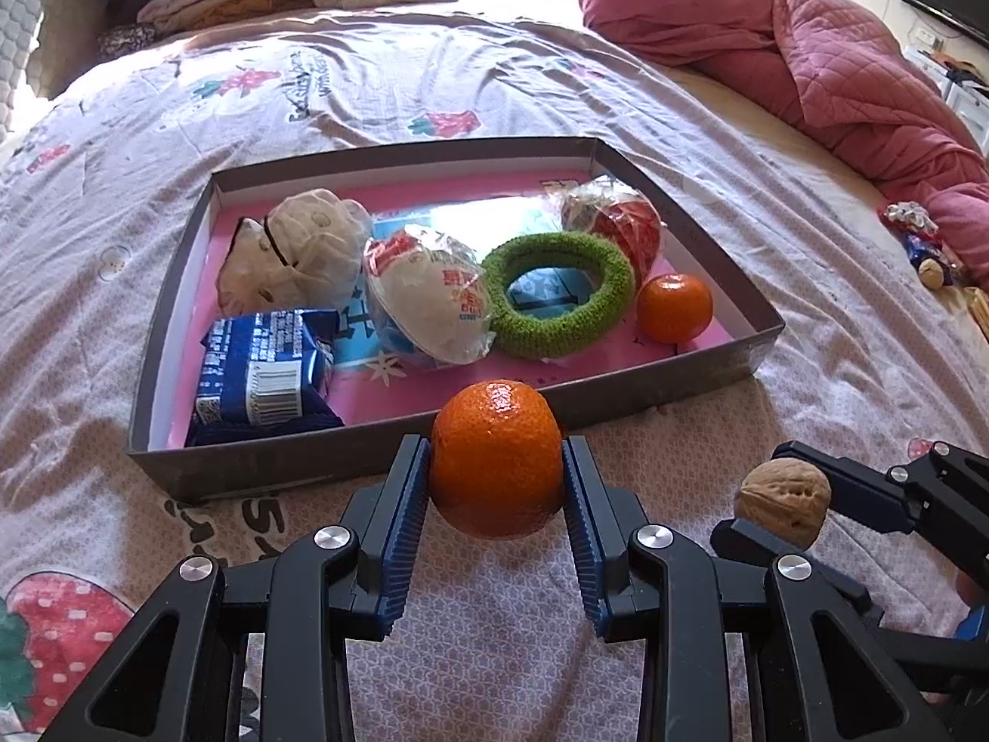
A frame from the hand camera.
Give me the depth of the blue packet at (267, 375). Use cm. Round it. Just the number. 16
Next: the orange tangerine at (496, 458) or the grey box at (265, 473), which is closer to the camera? orange tangerine
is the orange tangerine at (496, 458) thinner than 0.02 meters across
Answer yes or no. No.
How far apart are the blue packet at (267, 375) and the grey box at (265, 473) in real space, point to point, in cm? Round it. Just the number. 4
